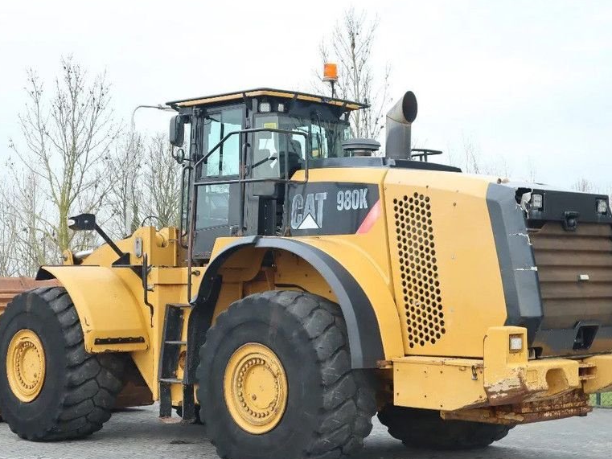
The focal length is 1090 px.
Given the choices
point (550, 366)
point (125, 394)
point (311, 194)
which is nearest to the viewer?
point (550, 366)

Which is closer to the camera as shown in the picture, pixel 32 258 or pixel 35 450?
pixel 35 450

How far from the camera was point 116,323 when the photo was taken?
10488 millimetres

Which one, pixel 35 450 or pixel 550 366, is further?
pixel 35 450

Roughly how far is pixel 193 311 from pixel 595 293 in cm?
357

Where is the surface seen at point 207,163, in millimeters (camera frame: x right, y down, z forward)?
(-953, -641, 10566)

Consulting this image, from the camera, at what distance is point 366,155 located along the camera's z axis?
1005 cm

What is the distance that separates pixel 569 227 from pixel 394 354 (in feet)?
5.75

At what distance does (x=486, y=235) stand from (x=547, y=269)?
24.3 inches

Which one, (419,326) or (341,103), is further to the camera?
(341,103)

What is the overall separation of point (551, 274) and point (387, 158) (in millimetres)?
1755

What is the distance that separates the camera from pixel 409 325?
8.56 m

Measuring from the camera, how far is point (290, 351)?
8.58 meters

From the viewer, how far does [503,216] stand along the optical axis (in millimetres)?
8281

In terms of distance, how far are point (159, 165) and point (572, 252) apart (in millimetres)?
21271

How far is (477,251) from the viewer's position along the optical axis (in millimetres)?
8276

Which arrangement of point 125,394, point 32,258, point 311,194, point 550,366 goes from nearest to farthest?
point 550,366 < point 311,194 < point 125,394 < point 32,258

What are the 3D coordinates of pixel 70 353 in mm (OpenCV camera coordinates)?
(-2287, 1203, 10529)

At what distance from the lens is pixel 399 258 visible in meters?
8.68

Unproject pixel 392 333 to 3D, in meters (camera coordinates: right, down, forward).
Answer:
(0.67, 0.81, 8.51)

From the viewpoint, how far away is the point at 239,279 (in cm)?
999

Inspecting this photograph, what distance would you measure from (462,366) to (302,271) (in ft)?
6.60

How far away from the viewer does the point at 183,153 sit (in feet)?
35.5
